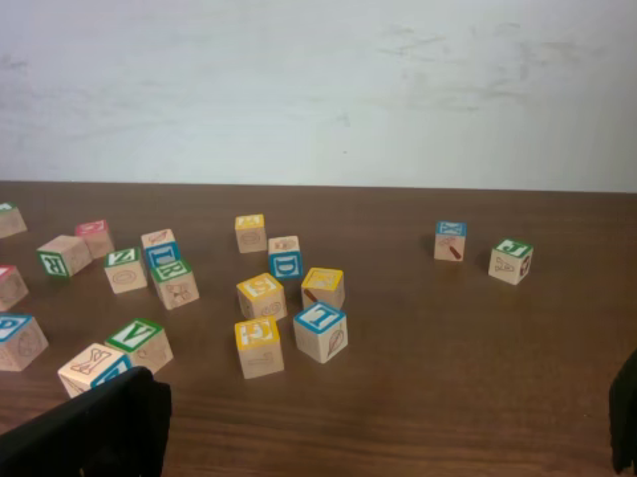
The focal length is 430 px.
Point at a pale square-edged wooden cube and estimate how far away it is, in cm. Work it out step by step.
Pixel: (258, 337)
Edges: (254, 320), (264, 373)
Span in the image = sqrt((264 - 254)^2 + (373 - 320)^2) = 54 px
Real span: about 4.0 cm
Distance = focal length * real span / span in the image = 430 * 4.0 / 54 = 31.9 cm
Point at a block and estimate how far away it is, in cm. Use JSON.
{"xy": [9, 342], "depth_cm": 31.8}
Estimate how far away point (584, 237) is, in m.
0.495
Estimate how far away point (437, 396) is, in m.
0.303
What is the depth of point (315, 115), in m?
0.587
